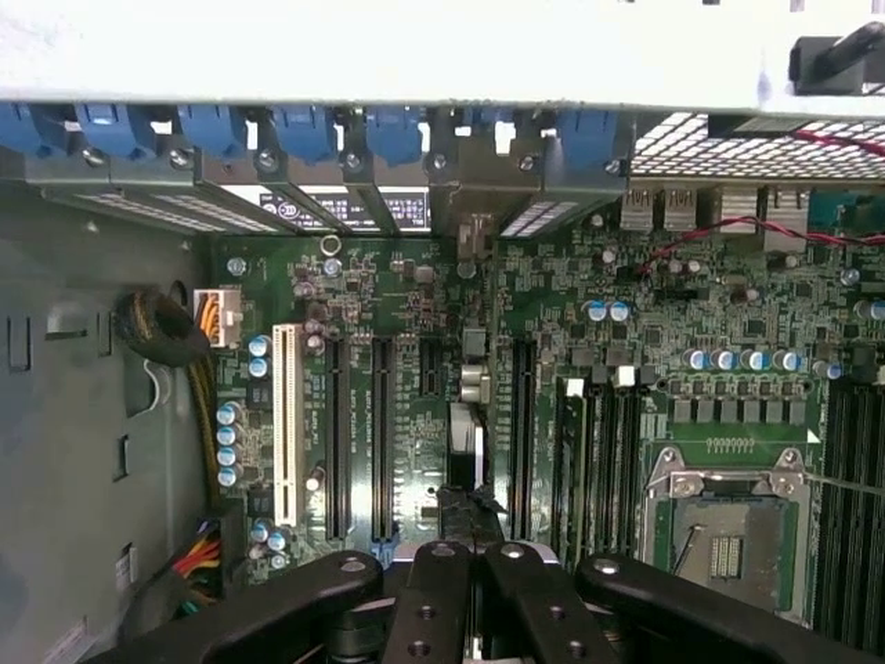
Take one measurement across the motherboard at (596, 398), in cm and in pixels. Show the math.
Real size: about 29.2 cm
Edge pixels: (219, 371), (873, 419)
Size in the image = sqrt((873 - 219)^2 + (419 - 371)^2) = 656 px
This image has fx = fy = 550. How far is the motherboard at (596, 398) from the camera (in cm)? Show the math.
Depth = focal length * real size / size in the image = 550 * 29.2 / 656 = 24.5 cm
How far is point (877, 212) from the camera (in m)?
0.23
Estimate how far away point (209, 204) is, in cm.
15.8
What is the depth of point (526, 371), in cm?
23.8
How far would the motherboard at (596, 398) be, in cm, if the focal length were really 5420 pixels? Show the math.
Depth = focal length * real size / size in the image = 5420 * 29.2 / 656 = 241.3 cm
